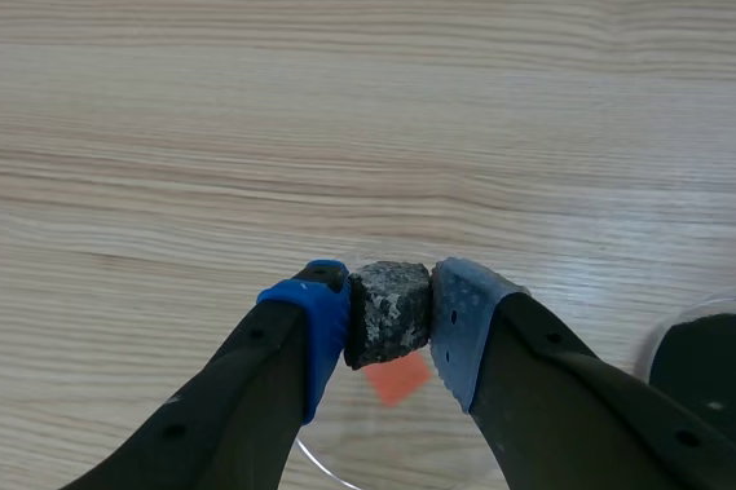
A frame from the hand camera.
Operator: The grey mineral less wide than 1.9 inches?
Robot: Yes
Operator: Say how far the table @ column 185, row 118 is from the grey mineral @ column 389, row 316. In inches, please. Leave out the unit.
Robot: 6.4
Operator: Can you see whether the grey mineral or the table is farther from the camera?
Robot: table
